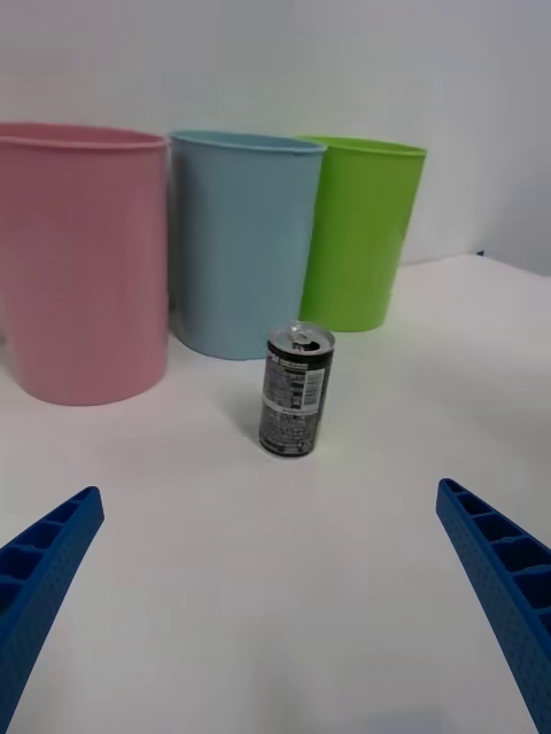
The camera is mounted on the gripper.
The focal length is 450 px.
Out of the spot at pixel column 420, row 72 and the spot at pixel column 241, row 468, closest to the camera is the spot at pixel column 241, row 468.
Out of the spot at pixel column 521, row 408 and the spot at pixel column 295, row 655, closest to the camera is the spot at pixel column 295, row 655.
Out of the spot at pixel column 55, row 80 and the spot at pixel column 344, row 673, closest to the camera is the spot at pixel column 344, row 673.
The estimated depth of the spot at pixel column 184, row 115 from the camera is 506 mm.
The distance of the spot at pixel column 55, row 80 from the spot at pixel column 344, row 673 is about 534 mm.
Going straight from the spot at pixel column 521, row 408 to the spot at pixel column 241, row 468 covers 306 mm.
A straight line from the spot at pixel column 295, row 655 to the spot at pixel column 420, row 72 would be 765 mm long.
